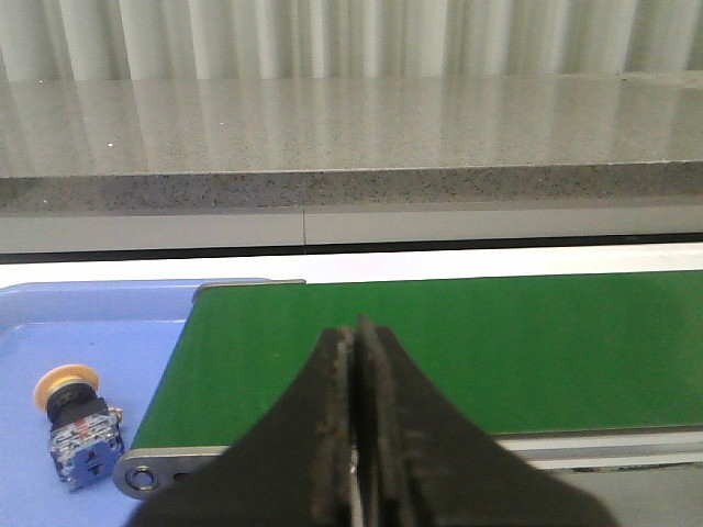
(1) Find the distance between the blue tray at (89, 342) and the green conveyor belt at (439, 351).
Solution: Roughly 11.7 in
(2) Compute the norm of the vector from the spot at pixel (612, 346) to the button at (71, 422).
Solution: Roughly 12.7 in
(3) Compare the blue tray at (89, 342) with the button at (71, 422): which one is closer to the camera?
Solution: The button
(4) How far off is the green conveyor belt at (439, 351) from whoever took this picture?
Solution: Roughly 12.5 in
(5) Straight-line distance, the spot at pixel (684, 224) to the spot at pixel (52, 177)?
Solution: Roughly 26.4 in
